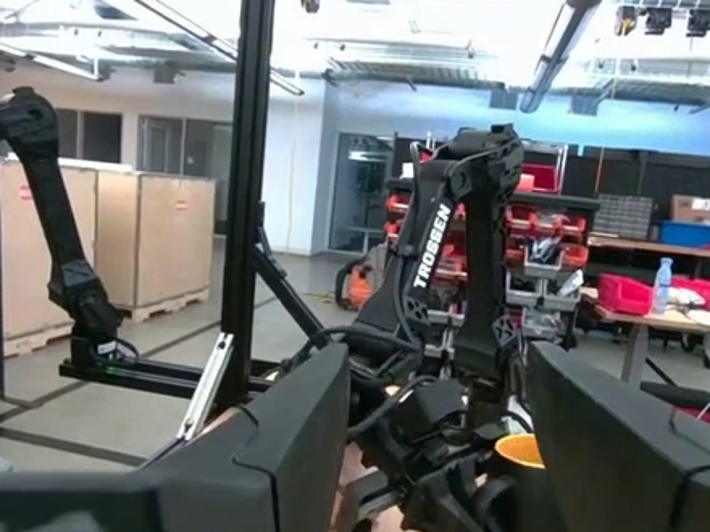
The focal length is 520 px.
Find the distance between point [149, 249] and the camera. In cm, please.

375.3

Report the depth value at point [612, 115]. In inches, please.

180.3

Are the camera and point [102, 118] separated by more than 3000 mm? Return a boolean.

true

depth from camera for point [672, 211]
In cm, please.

362.9

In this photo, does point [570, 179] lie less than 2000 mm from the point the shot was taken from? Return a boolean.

false

